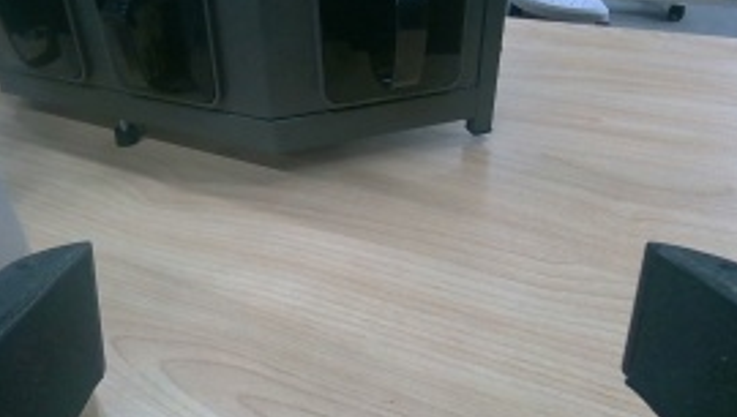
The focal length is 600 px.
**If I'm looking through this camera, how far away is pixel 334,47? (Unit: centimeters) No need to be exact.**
34 cm

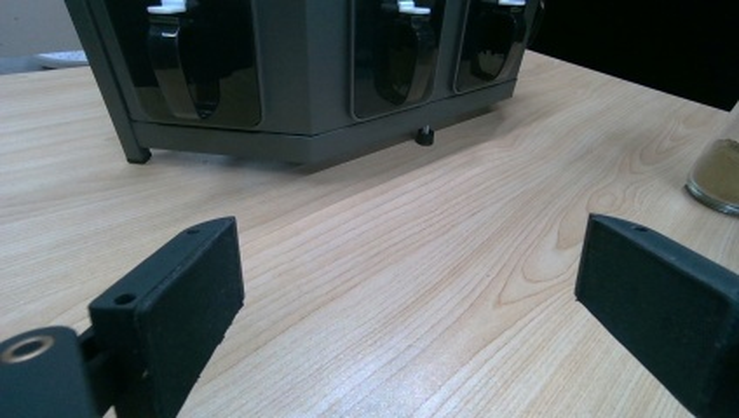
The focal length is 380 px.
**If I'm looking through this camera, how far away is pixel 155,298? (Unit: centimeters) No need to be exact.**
6 cm

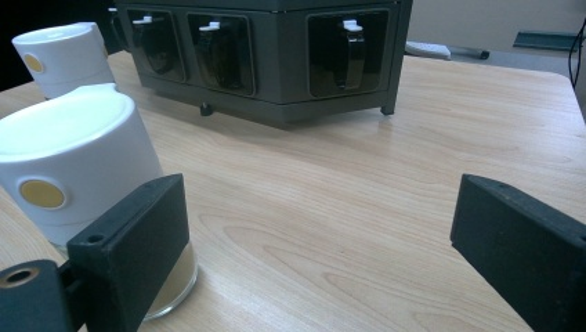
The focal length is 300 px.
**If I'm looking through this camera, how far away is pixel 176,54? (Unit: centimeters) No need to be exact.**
39 cm

